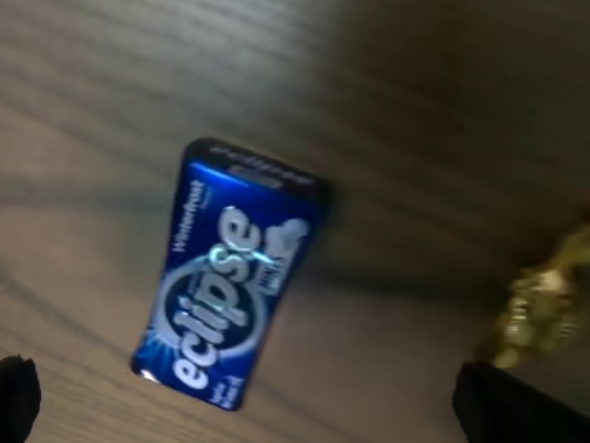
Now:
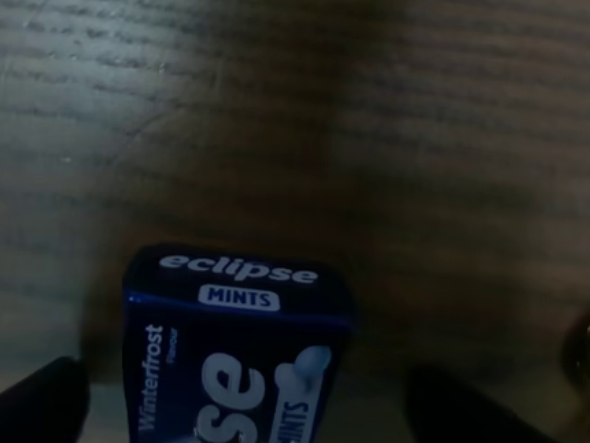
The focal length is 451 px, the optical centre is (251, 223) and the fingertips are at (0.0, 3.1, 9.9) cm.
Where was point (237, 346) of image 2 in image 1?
[247, 206]
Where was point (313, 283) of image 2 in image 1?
[308, 184]
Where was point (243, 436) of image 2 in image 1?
[238, 272]
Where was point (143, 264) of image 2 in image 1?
[197, 146]
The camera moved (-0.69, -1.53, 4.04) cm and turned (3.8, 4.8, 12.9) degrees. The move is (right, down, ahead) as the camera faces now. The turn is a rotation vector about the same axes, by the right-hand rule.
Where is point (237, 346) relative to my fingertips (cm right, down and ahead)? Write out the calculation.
In image 1: (247, 206)
Lens distortion: small
Corrected for the turn = (247, 206) rotated by (-3.8, -4.8, -12.9) degrees = (209, 241)
Disparity in y = 241 − 346 = -105 px
Pixels from centre = 241 − 223 = 18 px
Depth = (focal length × move down − pixels from centre × move ahead) / disparity = (451 × (-1.53) − 18 × 4.04) / (-105) = (-690.03 − 72.72) / (-105) = -762.75 / (-105) = 7.3 cm
Right of the camera = (x − centre x) × depth / focal length = (237 − 251) × 7.3 / 451 = -0.2 cm
Down from the camera = (y − centre y) × depth / focal length = (346 − 223) × 7.3 / 451 = 2.0 cm
From the fingertips = (right, down, depth) − fingertips = (-0.2, 2.0, 7.3) − (0.0, 3.1, 9.9) = (-0.2, -1.1, -2.6) cm
Would closing now pinch that exact spot? no
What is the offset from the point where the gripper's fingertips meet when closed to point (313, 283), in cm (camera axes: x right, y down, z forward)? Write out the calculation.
In image 1: (308, 184)
Lens distortion: small
Corrected for the turn = (308, 184) rotated by (-3.8, -4.8, -12.9) degrees = (263, 207)
Disparity in y = 207 − 283 = -76 px
Pixels from centre = 207 − 223 = -16 px
Depth = (focal length × move down − pixels from centre × move ahead) / disparity = (451 × (-1.53) − (-16) × 4.04) / (-76) = (-690.03 − (-64.64)) / (-76) = -625.39 / (-76) = 8.2 cm
Right of the camera = (x − centre x) × depth / focal length = (313 − 251) × 8.2 / 451 = 1.1 cm
Down from the camera = (y − centre y) × depth / focal length = (283 − 223) × 8.2 / 451 = 1.1 cm
From the fingertips = (right, down, depth) − fingertips = (1.1, 1.1, 8.2) − (0.0, 3.1, 9.9) = (1.1, -2.0, -1.7) cm
Would closing now pinch that exact spot? no
